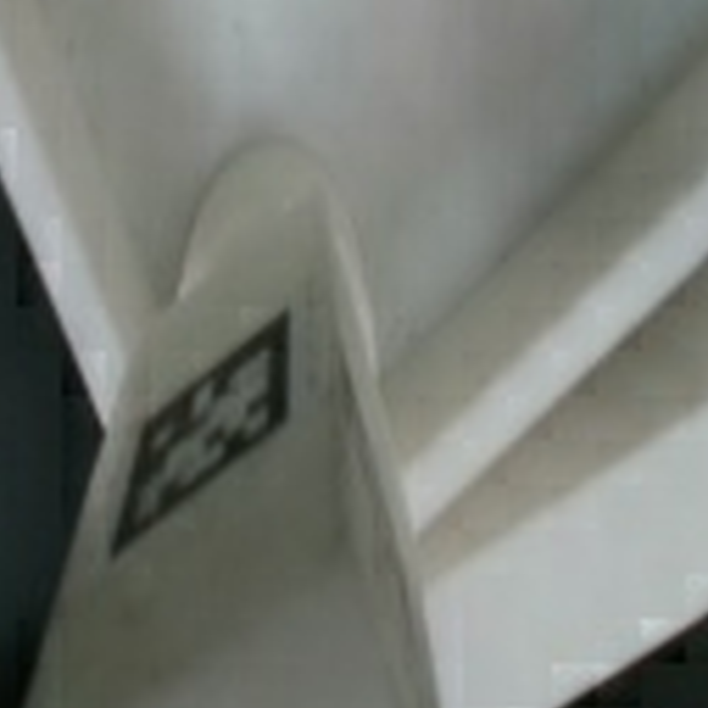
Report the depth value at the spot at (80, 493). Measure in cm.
17.1 centimetres
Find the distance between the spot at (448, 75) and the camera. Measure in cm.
15.9 centimetres
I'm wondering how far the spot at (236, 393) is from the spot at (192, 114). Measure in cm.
6.9 centimetres
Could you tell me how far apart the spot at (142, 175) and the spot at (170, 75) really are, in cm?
1.2 centimetres
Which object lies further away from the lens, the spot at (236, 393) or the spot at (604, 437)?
the spot at (604, 437)
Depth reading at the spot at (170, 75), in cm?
15.5 centimetres
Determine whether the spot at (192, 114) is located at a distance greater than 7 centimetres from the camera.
yes
